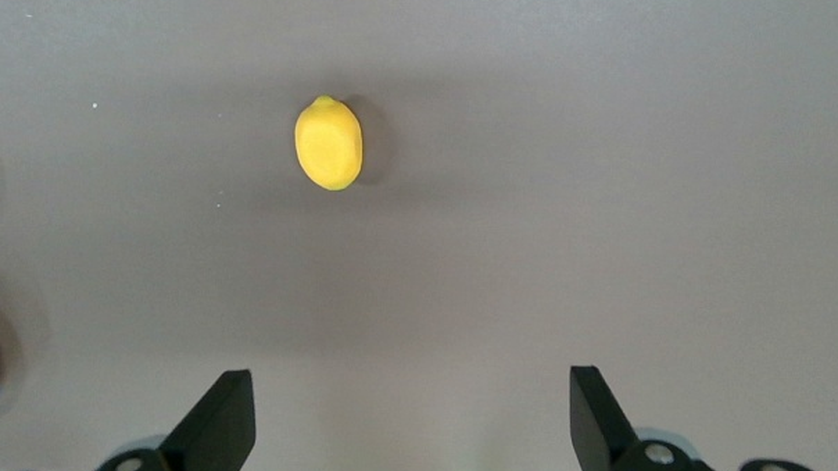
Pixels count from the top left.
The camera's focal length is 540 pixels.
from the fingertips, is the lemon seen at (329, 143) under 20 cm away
No.
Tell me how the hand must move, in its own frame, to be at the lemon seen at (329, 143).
9.5 cm to the left, then 5.5 cm up, then 34.3 cm forward.
